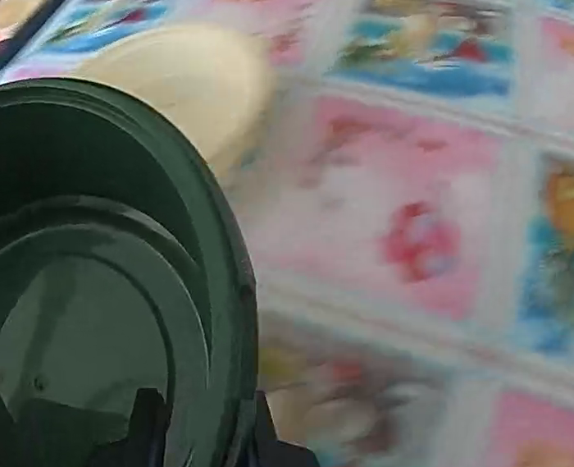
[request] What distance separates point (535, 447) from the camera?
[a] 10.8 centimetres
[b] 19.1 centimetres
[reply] [b] 19.1 centimetres
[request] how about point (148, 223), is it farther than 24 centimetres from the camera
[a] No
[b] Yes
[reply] [a] No
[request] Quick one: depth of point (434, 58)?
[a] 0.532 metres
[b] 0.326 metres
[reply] [b] 0.326 metres
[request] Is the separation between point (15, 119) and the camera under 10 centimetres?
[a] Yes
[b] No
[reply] [b] No
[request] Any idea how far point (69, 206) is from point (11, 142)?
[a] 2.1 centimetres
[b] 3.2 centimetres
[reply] [b] 3.2 centimetres
